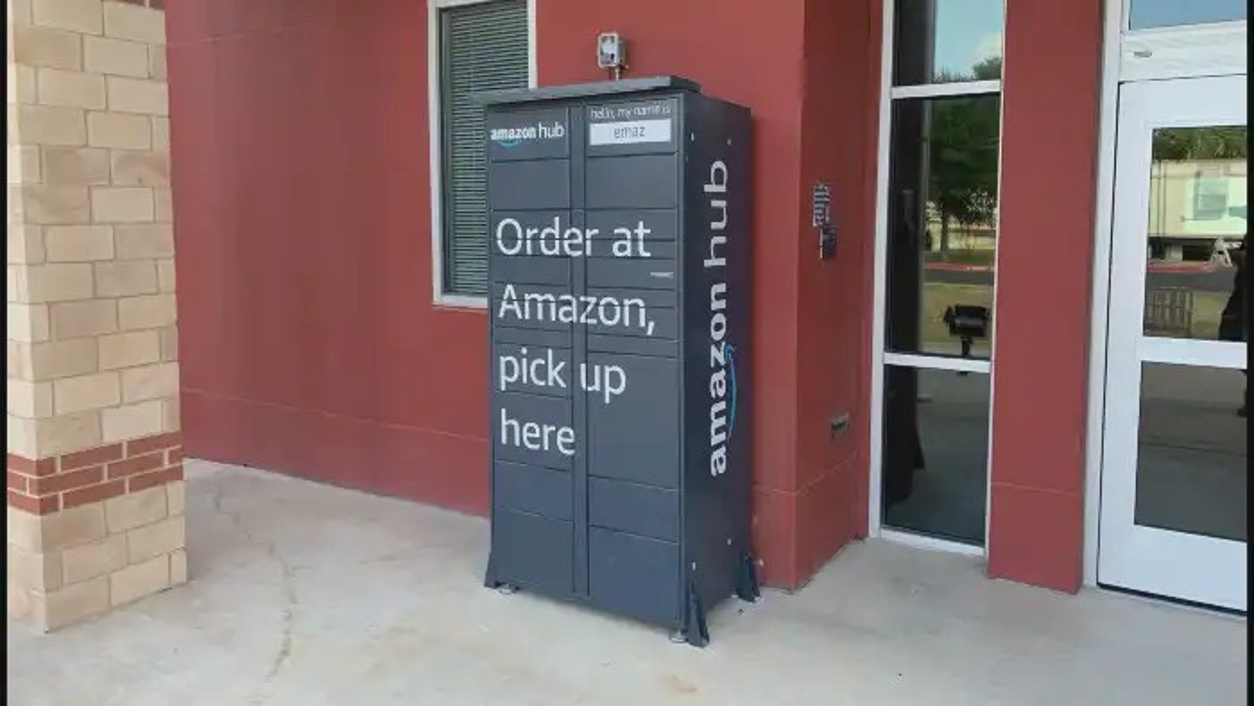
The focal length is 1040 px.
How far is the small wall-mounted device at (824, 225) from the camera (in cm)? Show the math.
Endpoints: (819, 182), (829, 259)
True size ≈ 29.8 cm
Size in the image = √((829 − 819)² + (259 − 182)²) = 78 px
Depth = focal length × true size / size in the image = 1040 × 29.8 / 78 = 397.3 cm
